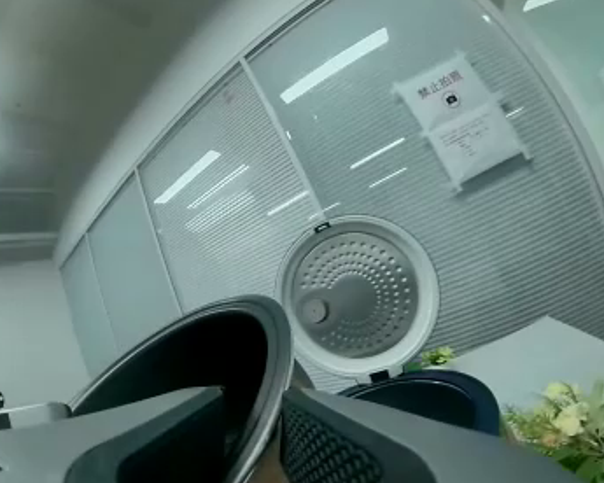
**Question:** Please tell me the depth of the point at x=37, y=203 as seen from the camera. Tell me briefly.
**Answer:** Around 2.05 meters.

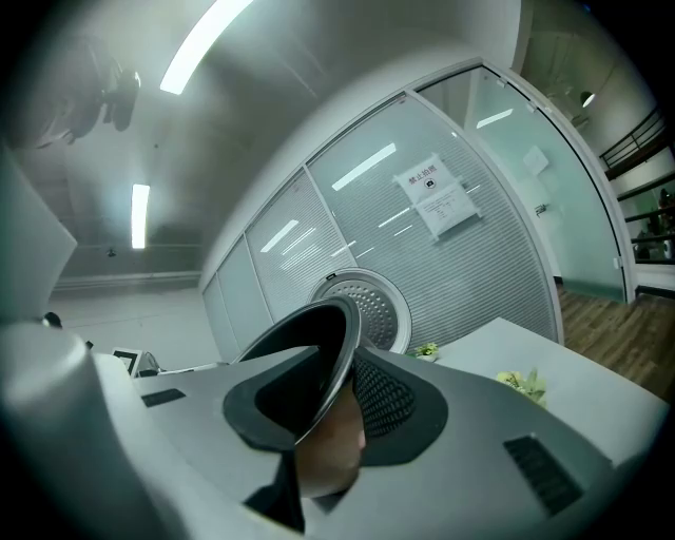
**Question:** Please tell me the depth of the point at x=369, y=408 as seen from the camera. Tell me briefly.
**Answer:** Around 0.08 meters.

